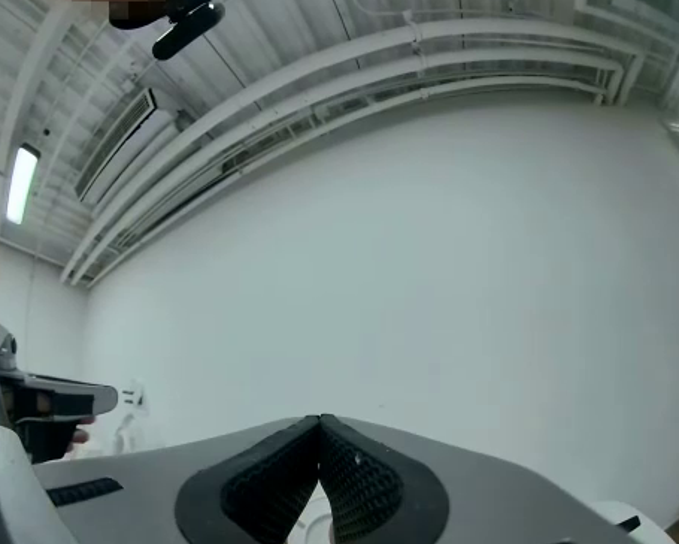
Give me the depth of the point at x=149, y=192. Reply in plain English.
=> Judging by eye, the point at x=149, y=192 is 145.1 cm from the camera.
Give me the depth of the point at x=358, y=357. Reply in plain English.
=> Judging by eye, the point at x=358, y=357 is 80.5 cm from the camera.
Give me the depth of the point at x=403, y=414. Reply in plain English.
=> Judging by eye, the point at x=403, y=414 is 67.0 cm from the camera.
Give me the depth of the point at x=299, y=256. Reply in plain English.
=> Judging by eye, the point at x=299, y=256 is 109.5 cm from the camera.
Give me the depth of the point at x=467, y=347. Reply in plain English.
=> Judging by eye, the point at x=467, y=347 is 69.5 cm from the camera.
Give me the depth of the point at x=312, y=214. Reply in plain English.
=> Judging by eye, the point at x=312, y=214 is 117.3 cm from the camera.
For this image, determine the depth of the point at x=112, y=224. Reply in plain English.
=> Looking through the camera, the point at x=112, y=224 is about 166.2 cm away.
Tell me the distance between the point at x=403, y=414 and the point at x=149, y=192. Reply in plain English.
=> Measured in 3D, the distance from the point at x=403, y=414 to the point at x=149, y=192 is 225.1 cm.
